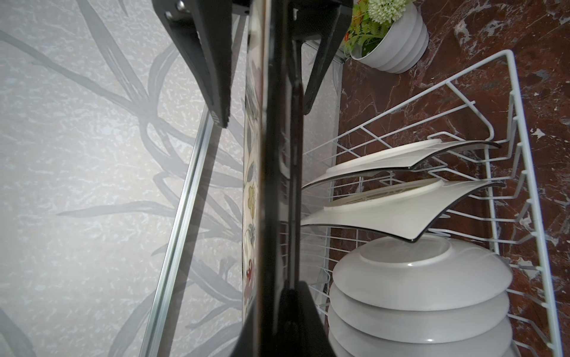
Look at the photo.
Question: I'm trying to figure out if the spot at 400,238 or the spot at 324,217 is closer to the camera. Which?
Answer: spot at 400,238

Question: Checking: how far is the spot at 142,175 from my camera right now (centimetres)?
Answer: 43.7

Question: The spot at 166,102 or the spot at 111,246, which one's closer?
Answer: spot at 111,246

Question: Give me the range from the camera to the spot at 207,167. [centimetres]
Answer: 49.9

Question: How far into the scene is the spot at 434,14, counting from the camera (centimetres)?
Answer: 42.3

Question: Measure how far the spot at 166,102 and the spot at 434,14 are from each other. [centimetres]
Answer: 62.5

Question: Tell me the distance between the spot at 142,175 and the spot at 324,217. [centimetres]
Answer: 40.7

